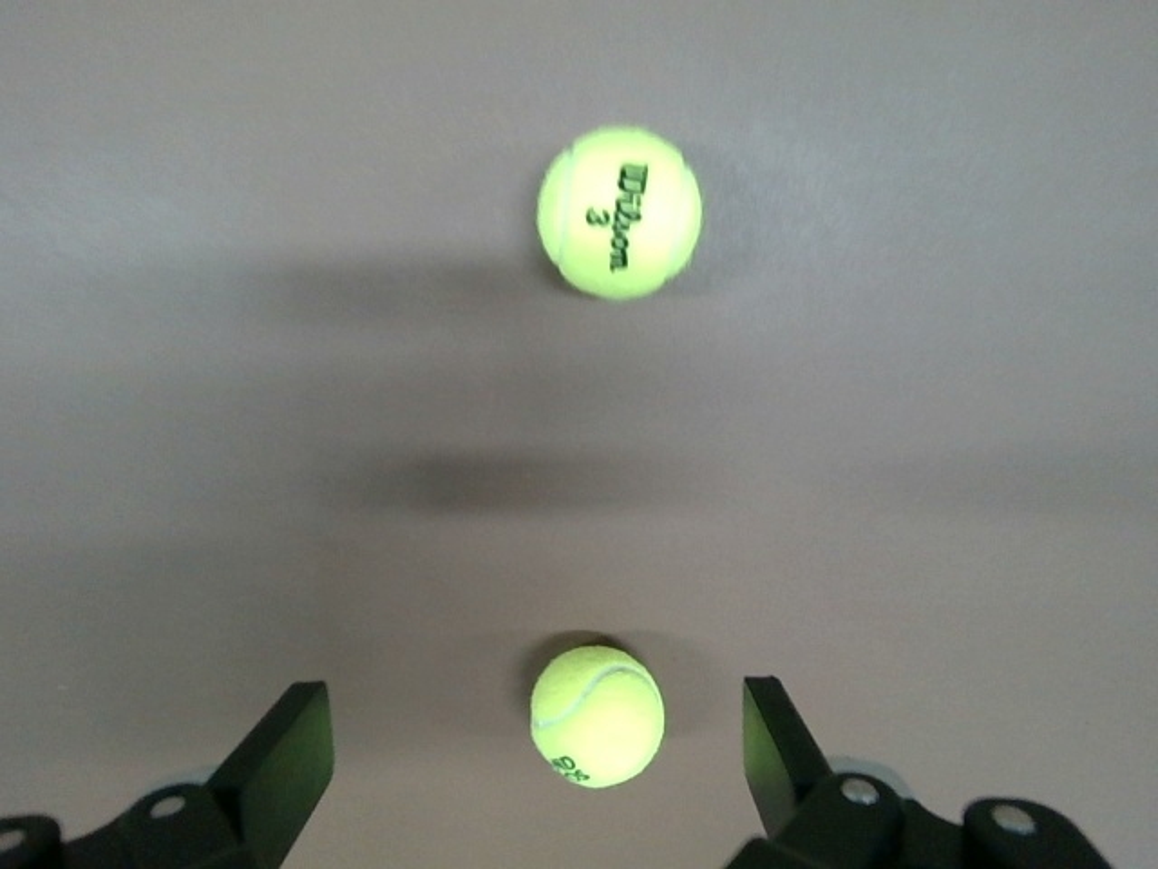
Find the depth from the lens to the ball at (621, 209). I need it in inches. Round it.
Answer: 10 in
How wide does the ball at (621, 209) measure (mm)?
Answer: 65 mm
